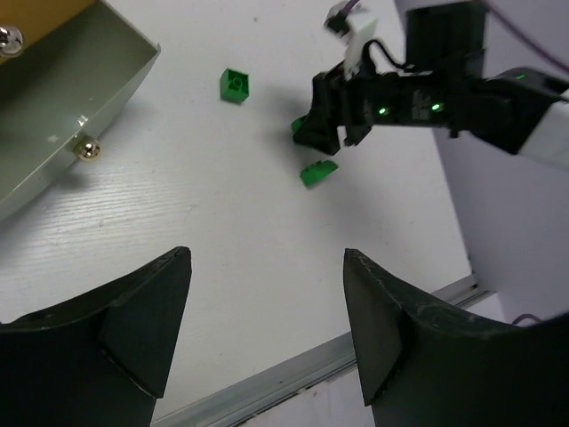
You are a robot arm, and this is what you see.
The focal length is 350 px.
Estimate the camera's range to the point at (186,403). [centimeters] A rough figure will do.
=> 36
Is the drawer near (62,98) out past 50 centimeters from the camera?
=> No
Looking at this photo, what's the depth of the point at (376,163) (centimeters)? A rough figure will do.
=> 61
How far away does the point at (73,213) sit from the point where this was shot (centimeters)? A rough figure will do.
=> 34
